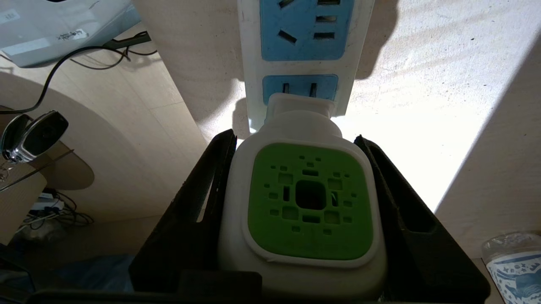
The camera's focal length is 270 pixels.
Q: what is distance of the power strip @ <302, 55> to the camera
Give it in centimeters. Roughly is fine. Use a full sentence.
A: The power strip @ <302, 55> is at a depth of 12 cm.
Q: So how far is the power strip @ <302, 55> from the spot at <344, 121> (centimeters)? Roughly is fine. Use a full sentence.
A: The power strip @ <302, 55> and the spot at <344, 121> sit about 9 cm from each other.
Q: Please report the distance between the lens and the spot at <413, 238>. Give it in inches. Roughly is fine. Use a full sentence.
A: The z-distance from the camera to the spot at <413, 238> is 3 in.
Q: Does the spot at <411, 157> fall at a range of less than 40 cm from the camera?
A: yes
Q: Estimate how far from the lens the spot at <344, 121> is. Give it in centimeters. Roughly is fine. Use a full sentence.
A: The camera is separated from the spot at <344, 121> by 20 cm.
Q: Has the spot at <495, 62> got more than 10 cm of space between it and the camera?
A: yes
